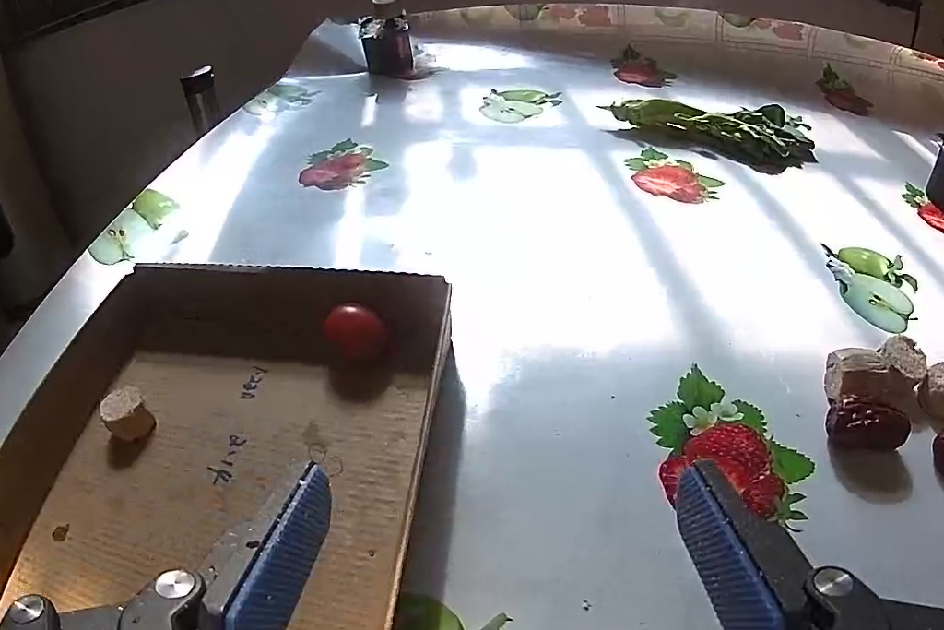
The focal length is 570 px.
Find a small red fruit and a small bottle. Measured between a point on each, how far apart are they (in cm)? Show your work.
Small red fruit: at (356, 331), depth ≈ 26.4 cm
Small bottle: at (386, 31), depth ≈ 58.6 cm
Gap in the image plane ≈ 34.0 cm
Depth gap = 58.6 − 26.4 = 32.2 cm
Total distance = √(gap in the image plane² + depth gap²) = √(34.0² + 32.2²) = 46.8 cm
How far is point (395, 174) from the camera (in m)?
0.425
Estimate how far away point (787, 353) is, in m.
0.278
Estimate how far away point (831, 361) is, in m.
0.253
